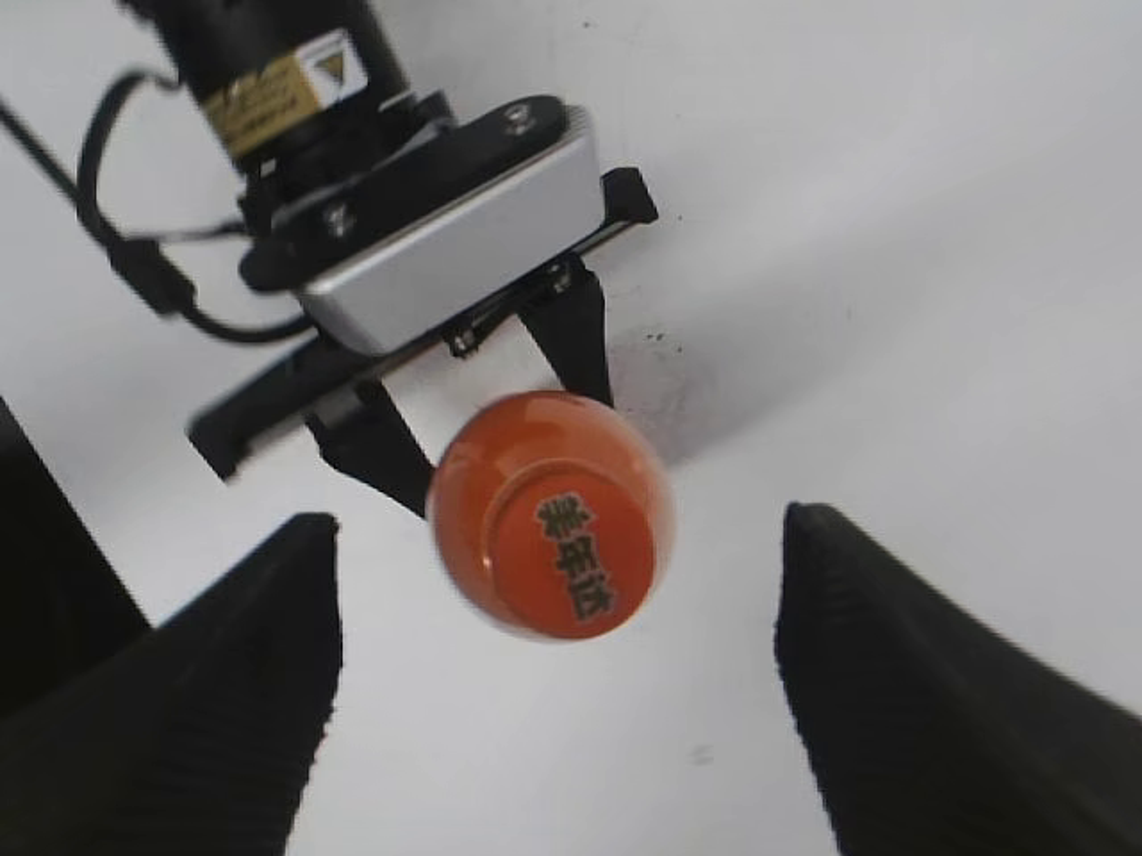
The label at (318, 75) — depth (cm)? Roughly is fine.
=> 24 cm.
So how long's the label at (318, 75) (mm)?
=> 44 mm.
